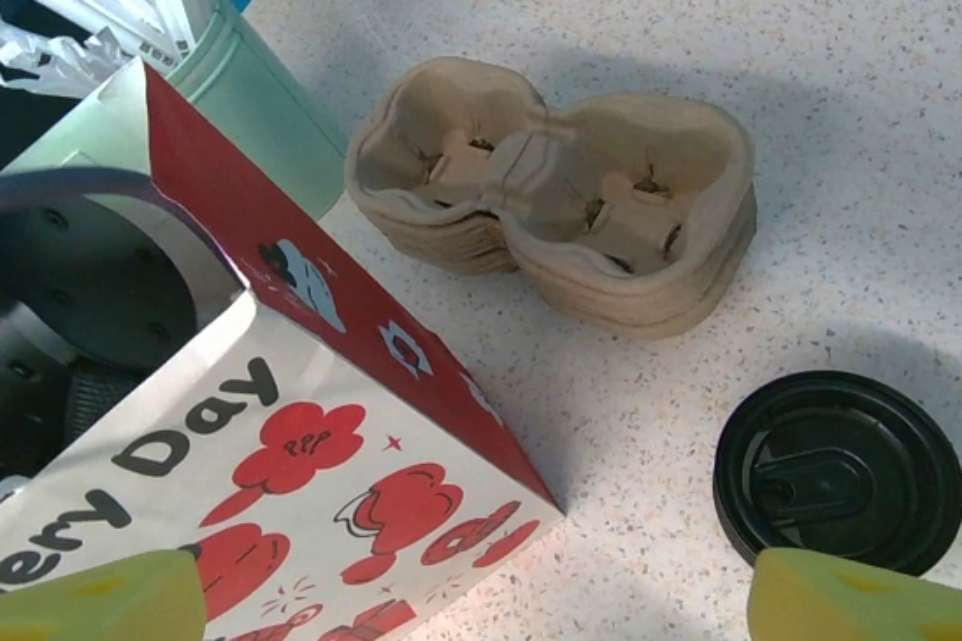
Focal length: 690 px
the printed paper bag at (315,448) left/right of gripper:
left
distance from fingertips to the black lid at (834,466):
25.2 centimetres
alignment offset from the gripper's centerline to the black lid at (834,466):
15.5 centimetres right, 10.8 centimetres down
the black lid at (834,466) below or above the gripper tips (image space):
above
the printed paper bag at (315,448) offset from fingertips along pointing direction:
8.8 centimetres
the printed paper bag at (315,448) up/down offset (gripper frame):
4.2 centimetres down
